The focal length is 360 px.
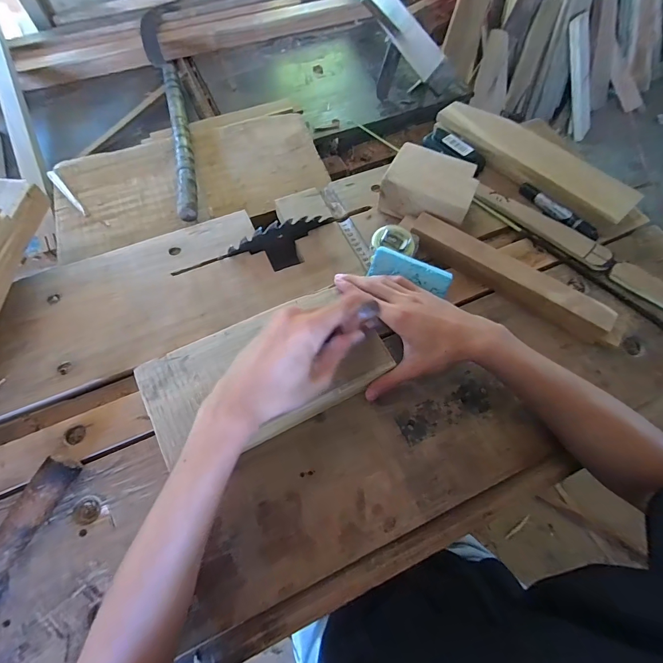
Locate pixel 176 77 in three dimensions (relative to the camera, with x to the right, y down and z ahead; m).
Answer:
(-0.305, -0.500, 0.713)

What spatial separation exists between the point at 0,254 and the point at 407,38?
30.17 inches

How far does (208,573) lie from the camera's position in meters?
0.35

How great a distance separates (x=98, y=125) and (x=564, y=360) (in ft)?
3.32

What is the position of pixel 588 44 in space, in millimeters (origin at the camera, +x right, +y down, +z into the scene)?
(1196, -1335, 1682)

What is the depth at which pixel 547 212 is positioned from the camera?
21.79 inches

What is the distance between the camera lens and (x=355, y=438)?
41.2 centimetres

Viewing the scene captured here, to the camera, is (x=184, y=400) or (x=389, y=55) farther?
(x=389, y=55)

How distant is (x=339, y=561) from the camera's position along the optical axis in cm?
36.0

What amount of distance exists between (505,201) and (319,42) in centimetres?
65.9

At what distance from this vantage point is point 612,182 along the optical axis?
538 millimetres

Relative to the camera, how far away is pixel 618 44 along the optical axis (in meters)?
1.79

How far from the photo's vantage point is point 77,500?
383mm

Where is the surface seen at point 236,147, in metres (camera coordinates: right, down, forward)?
(-0.173, -0.333, 0.655)

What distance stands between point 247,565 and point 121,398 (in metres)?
0.23

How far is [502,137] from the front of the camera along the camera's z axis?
597 millimetres

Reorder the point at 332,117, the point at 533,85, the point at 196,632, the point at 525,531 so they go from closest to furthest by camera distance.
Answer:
the point at 196,632 → the point at 332,117 → the point at 525,531 → the point at 533,85

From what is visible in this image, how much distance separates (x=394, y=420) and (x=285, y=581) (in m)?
0.20

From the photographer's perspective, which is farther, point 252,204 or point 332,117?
point 332,117

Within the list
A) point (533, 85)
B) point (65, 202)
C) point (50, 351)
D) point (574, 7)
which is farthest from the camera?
point (533, 85)

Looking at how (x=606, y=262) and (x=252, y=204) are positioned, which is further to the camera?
(x=252, y=204)

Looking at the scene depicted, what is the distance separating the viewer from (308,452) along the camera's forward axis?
1.322ft

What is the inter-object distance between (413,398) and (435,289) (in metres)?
0.14
